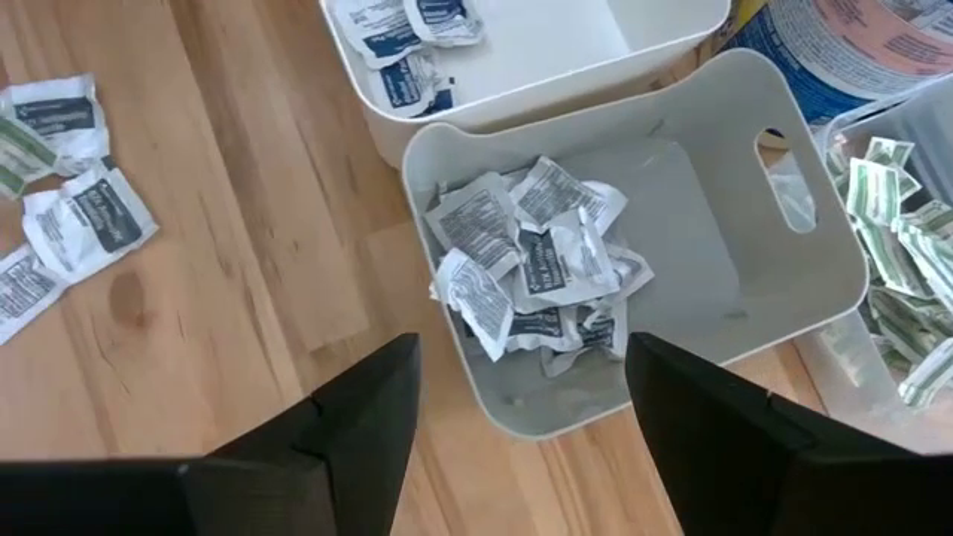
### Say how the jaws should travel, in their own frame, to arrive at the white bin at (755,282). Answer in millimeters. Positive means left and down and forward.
(-148, 52, 167)

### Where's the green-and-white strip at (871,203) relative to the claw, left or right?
right

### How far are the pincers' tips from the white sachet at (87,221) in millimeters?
258

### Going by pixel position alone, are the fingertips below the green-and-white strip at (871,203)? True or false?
true

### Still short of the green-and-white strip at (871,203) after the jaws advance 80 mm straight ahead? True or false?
true

